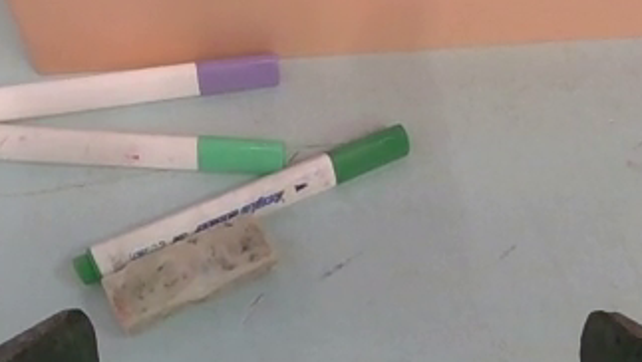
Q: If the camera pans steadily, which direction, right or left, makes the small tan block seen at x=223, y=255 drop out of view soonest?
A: right
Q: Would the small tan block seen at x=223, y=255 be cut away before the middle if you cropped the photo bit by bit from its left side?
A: yes
